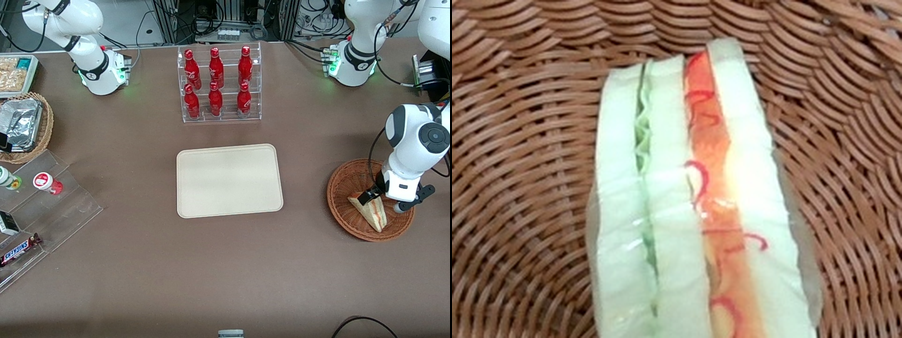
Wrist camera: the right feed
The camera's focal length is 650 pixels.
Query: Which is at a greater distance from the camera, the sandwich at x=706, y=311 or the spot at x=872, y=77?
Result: The spot at x=872, y=77 is deeper.
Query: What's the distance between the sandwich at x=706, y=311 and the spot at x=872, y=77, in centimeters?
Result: That's roughly 10.6 cm.
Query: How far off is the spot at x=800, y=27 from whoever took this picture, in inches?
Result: Roughly 8.2 in.
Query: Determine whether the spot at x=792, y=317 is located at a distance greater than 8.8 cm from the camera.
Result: yes
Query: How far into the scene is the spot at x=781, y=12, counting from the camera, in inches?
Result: Looks like 8.2 in.
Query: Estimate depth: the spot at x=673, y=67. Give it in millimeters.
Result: Approximately 203 mm.
